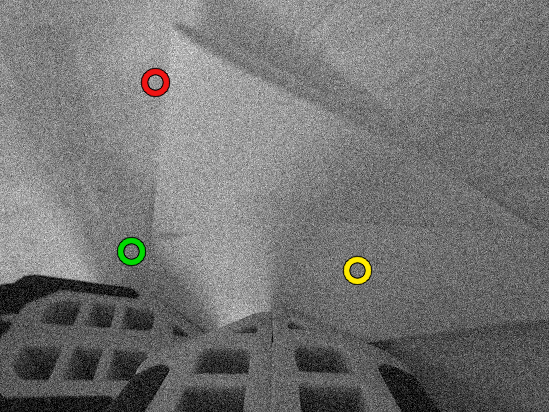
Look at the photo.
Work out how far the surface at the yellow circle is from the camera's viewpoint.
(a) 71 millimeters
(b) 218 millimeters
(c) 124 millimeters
a
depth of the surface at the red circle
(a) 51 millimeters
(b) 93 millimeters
b
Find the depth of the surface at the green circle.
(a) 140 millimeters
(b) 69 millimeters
a
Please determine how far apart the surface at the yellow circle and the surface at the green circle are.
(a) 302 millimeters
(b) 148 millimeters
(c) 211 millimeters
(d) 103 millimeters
d
